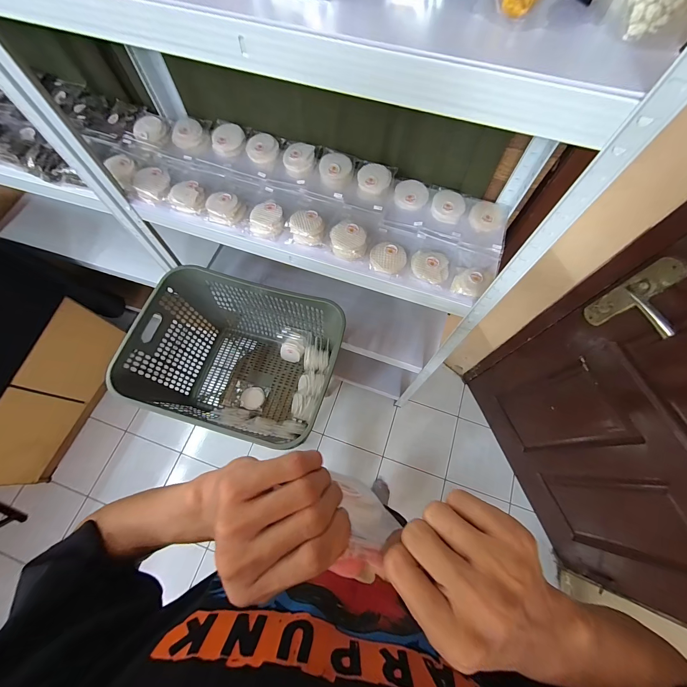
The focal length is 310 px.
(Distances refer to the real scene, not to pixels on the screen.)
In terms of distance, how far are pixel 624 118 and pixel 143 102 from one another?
41.45 inches

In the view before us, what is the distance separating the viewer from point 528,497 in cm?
139.1

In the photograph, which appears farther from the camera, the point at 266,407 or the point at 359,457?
the point at 359,457

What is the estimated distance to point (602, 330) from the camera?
2.639 feet

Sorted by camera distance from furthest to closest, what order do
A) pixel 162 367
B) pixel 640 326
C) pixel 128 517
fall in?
1. pixel 162 367
2. pixel 640 326
3. pixel 128 517

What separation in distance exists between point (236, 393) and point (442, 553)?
1039 mm

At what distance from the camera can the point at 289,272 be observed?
1.14 metres

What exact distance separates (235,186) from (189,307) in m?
0.47

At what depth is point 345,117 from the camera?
69.4cm

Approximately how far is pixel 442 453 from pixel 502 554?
4.722ft

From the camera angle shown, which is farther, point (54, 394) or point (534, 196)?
point (54, 394)

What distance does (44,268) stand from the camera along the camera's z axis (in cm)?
113.5

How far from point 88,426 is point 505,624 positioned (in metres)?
1.98

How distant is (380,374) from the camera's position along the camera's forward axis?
1.57 meters

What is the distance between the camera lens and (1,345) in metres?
1.08

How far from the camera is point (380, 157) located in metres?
0.76

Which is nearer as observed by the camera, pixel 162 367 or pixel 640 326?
pixel 640 326

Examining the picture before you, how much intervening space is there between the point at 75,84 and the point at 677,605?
2306 mm

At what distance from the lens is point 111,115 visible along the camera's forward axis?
31.58 inches

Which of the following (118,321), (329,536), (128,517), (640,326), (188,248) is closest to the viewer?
(329,536)

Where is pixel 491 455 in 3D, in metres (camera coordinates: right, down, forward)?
(0.711, 0.536, 1.482)

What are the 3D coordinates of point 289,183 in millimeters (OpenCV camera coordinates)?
(-131, -391, 754)

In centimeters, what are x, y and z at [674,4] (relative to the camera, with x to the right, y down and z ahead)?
(30.4, -31.1, 28.4)
